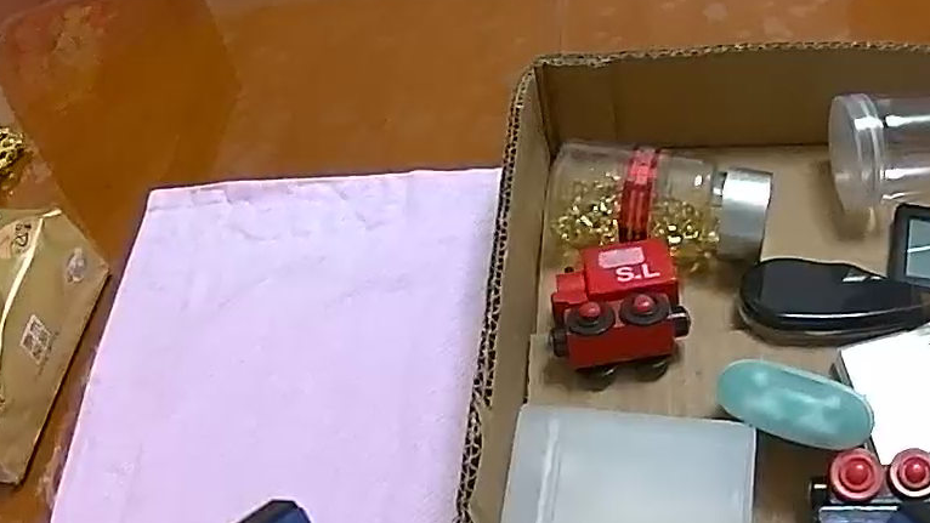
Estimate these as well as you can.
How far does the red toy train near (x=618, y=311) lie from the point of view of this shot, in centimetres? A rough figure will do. approx. 35 centimetres
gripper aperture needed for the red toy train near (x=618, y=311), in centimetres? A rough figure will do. approx. 5 centimetres
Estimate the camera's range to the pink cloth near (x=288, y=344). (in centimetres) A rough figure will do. approx. 40 centimetres
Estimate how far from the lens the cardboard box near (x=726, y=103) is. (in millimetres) approx. 421 millimetres
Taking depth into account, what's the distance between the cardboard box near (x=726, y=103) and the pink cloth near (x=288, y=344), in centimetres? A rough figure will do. approx. 23 centimetres
